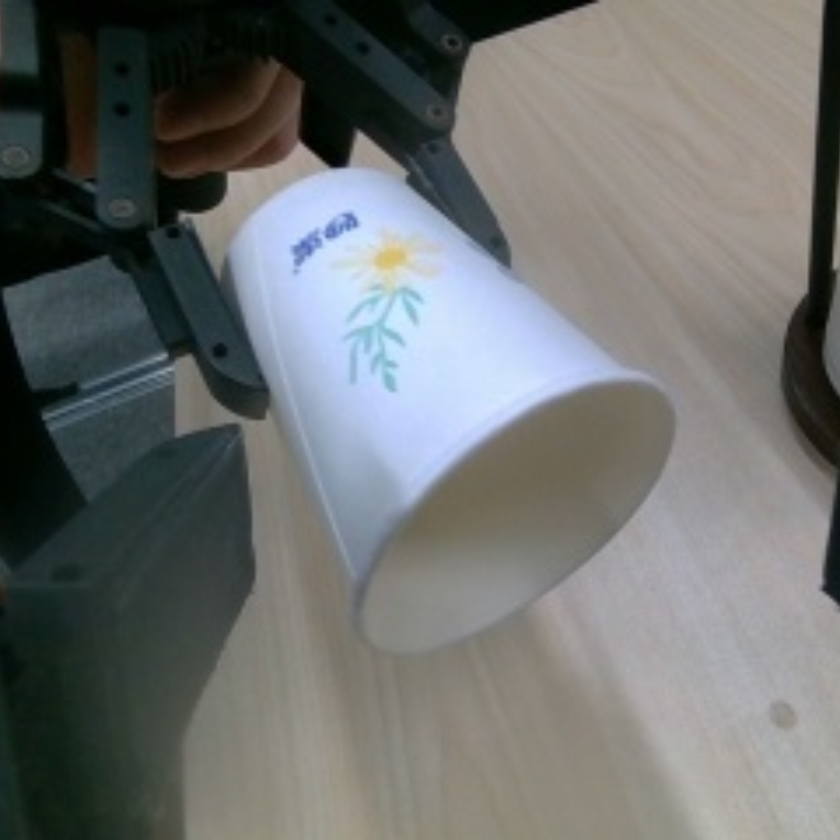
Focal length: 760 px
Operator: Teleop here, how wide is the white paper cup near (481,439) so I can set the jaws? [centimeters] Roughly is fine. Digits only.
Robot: 5
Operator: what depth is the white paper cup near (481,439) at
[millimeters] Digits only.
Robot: 104
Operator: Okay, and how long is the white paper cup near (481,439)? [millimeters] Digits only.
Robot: 93
